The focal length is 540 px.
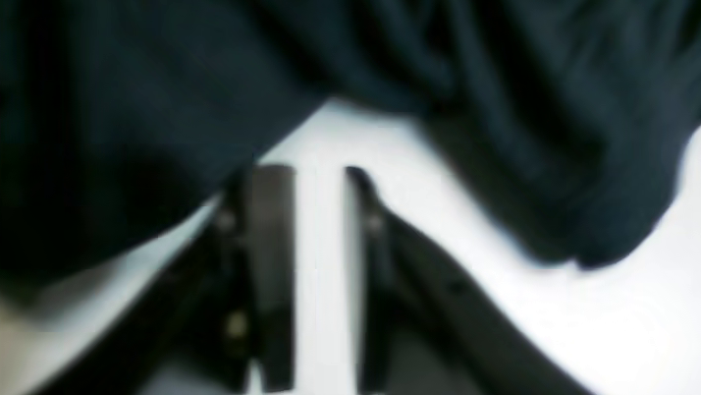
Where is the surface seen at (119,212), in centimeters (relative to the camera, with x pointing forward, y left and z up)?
(13.9, 6.1, -0.4)

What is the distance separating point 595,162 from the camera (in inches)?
6.97

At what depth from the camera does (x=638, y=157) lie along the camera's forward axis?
179mm

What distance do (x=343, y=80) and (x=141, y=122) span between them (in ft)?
0.204

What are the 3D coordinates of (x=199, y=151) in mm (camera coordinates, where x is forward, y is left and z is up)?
(147, 41, 12)

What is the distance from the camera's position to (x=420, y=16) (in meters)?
0.176

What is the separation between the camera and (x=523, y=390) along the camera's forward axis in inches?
2.42

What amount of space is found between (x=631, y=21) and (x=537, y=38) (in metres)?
0.044

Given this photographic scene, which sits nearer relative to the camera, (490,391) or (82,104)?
(490,391)

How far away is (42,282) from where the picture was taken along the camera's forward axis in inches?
5.43

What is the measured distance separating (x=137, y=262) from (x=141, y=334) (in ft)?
0.290

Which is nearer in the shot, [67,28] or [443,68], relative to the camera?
[67,28]

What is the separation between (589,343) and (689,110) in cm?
9.6

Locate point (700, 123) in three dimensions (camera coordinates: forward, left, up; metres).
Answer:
(0.221, -0.135, 0.028)

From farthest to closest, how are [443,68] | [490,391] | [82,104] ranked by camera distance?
1. [443,68]
2. [82,104]
3. [490,391]

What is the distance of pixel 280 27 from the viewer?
0.533 ft

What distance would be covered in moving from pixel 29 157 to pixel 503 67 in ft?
0.470

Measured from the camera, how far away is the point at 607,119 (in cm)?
17.7

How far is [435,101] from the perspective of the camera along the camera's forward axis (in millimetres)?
183

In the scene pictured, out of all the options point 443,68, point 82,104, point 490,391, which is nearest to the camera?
point 490,391

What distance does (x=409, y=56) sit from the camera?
0.171 meters

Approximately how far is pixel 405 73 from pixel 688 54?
12.0 cm
